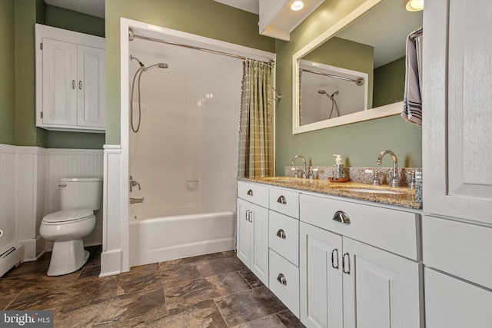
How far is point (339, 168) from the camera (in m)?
1.587
